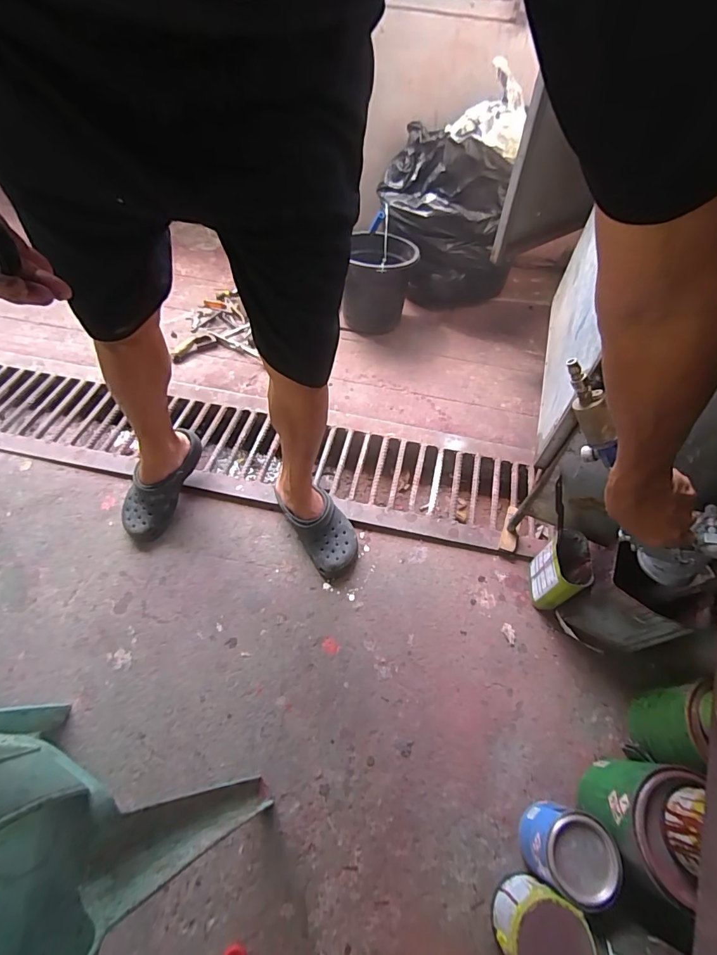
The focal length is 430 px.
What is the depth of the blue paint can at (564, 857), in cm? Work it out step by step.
Edges: (521, 816), (620, 888)
Real span ≈ 19.3 cm
Apparent span = √((620 - 521)² + (888 - 816)²) = 122 px
Distance from the camera = focal length × real span / apparent span = 430 × 19.3 / 122 = 68.0 cm
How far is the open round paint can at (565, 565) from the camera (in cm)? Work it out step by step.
Edges: (558, 530), (558, 607)
Real span ≈ 15.7 cm
Apparent span = 607 - 530 = 77 px
Distance from the camera = focal length × real span / apparent span = 430 × 15.7 / 77 = 87.7 cm
